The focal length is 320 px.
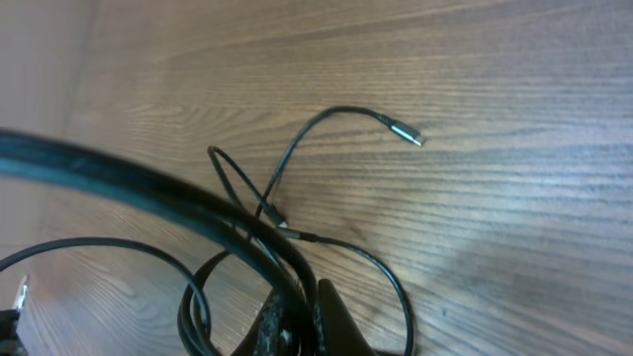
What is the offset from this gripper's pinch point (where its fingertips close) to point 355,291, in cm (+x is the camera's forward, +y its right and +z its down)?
(17.9, 3.6, 6.3)

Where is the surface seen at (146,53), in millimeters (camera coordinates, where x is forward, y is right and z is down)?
(573, -300, -221)

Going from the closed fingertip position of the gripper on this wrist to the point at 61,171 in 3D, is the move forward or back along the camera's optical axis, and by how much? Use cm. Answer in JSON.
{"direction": "back", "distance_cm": 3.5}

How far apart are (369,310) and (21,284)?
0.912 m

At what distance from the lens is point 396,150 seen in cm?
27.3

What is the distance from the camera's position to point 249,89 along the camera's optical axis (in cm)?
39.4

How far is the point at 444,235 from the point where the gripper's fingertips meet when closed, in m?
0.176

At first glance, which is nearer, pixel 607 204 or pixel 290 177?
pixel 607 204

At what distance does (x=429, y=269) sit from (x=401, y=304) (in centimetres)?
3.6

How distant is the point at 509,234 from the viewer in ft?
0.709

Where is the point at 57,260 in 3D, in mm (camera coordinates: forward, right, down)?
(660, -531, 175)

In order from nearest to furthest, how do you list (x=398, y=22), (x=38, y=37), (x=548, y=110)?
(x=548, y=110)
(x=398, y=22)
(x=38, y=37)

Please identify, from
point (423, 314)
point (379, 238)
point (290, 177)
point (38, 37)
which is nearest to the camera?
point (423, 314)

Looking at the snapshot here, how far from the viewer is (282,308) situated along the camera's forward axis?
0.240 ft

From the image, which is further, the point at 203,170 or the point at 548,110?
the point at 203,170

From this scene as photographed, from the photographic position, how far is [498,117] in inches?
9.11

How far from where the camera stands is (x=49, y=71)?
73.1cm

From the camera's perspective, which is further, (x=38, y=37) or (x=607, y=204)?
(x=38, y=37)

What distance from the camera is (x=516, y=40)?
0.232m

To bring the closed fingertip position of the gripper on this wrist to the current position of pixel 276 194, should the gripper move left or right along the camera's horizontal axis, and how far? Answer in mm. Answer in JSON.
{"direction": "left", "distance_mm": 39}

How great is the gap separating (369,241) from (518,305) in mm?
112

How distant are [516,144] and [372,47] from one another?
154mm

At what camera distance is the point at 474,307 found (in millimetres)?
222

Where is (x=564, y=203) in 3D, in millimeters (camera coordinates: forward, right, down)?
(202, 159, 17)

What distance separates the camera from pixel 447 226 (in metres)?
0.240

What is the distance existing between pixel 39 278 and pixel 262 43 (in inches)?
29.10

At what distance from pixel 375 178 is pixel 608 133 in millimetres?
156
